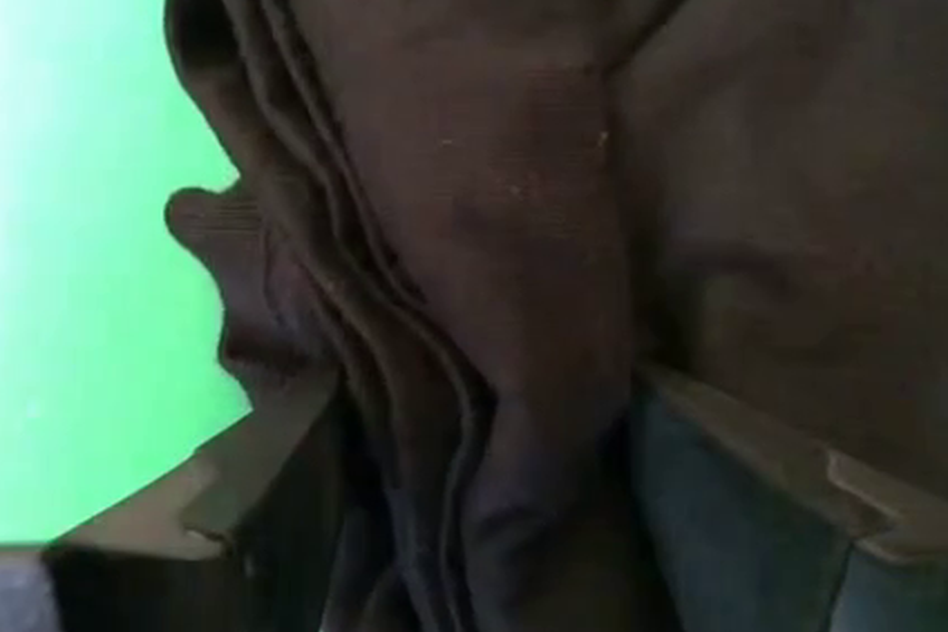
If you pull the grey garment at (870,161) toward the centre of the photo, on which side of it are you, left or right?
1: right
2: left
2
To centre the grey garment at (870,161) in a zoomed-in view, which direction should the image itself be dragged, left or right?
1: right
2: left
2
